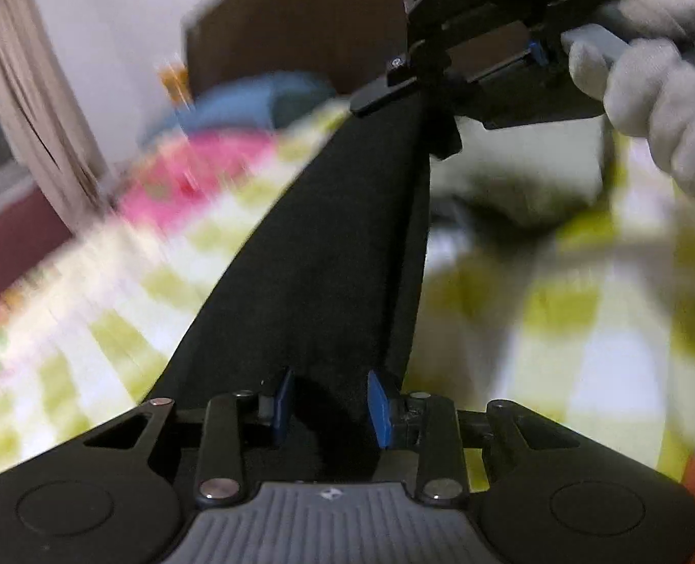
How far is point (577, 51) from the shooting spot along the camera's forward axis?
11.5cm

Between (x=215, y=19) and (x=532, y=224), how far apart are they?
1.228m

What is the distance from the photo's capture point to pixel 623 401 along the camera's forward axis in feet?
0.482

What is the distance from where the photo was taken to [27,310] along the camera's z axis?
59.7cm

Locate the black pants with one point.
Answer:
(327,250)

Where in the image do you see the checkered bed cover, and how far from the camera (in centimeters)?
(582, 331), 20.0 centimeters

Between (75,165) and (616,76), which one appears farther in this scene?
(75,165)

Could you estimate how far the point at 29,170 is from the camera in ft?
4.641

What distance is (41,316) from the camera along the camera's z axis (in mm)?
554

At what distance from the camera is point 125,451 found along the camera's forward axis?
0.063 meters

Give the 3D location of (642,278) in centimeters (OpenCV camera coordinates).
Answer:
(20.2, -0.3, 20.2)

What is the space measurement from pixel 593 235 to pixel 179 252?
56.9 cm

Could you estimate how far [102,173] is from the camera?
1809 millimetres

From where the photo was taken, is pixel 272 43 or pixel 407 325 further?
pixel 272 43

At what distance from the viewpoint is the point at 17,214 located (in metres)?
1.407

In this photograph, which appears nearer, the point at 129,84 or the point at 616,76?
the point at 616,76

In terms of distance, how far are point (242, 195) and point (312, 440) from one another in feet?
1.813

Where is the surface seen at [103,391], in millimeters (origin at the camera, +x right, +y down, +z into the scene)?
(-257, 116, 330)

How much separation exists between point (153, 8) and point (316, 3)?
51.87 inches
